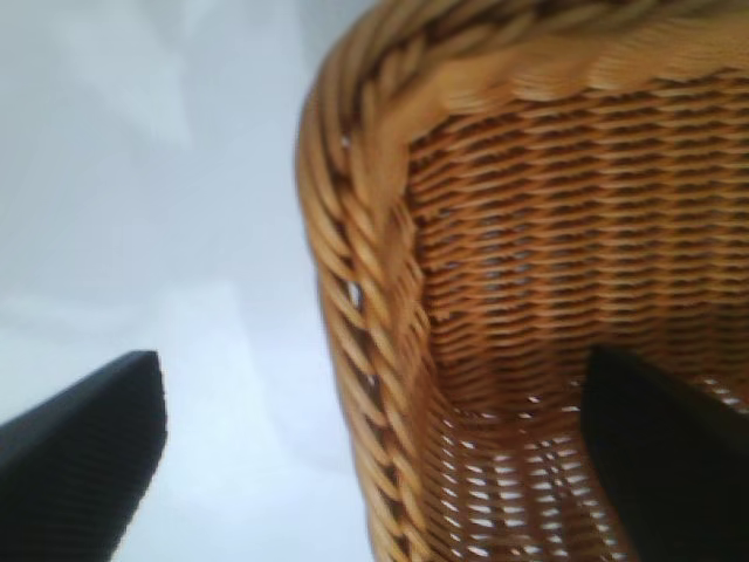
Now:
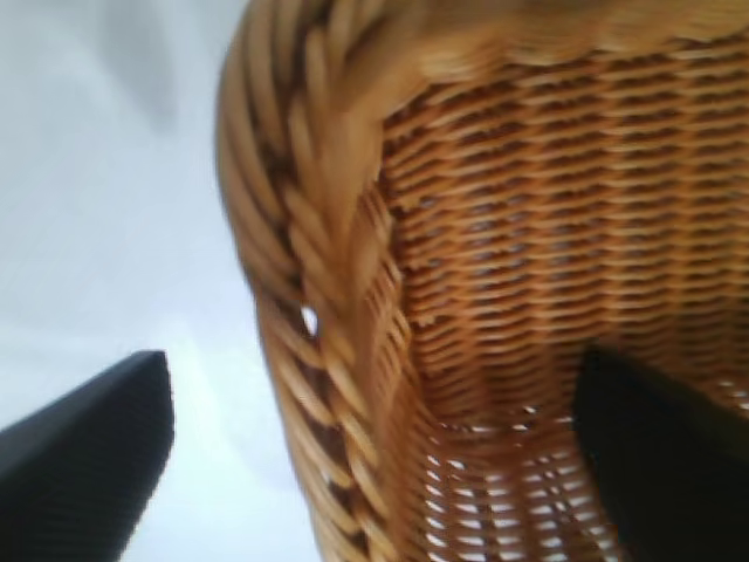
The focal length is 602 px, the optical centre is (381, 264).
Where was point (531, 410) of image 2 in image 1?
[534, 400]
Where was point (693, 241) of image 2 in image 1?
[676, 252]
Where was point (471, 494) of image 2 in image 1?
[480, 470]
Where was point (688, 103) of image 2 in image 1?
[669, 133]
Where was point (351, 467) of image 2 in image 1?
[385, 410]
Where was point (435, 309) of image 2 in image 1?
[450, 306]
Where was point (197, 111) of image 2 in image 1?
[253, 135]
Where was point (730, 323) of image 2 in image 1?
[712, 326]
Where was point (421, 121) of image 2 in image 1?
[441, 145]
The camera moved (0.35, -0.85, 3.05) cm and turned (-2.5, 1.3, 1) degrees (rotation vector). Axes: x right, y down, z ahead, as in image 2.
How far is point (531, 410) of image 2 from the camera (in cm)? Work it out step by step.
Same point in image 1: (534, 400)
Lens distortion: small
With the camera's turn undone = (534, 400) rotated by (2.5, -1.3, -1) degrees = (520, 369)
Disparity in y = 369 - 410 = -41 px
Pixels from centre = 369 - 264 = 105 px
Depth = (focal length * move down - pixels from centre * move ahead) / disparity = (602 * (-0.85) - 105 * 3.05) / (-41) = (-511.7 - 320.25) / (-41) = -831.95 / (-41) = 20.3 cm
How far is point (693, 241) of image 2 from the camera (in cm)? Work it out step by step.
Same point in image 1: (676, 252)
Lens distortion: small
With the camera's turn undone = (676, 252) rotated by (2.5, -1.3, -1) degrees = (659, 221)
Disparity in x = 659 - 693 = -34 px
Pixels from centre = 659 - 381 = 278 px
Depth = (focal length * move right - pixels from centre * move ahead) / disparity = (602 * 0.35 - 278 * 3.05) / (-34) = (210.7 - 847.9) / (-34) = -637.2 / (-34) = 18.7 cm
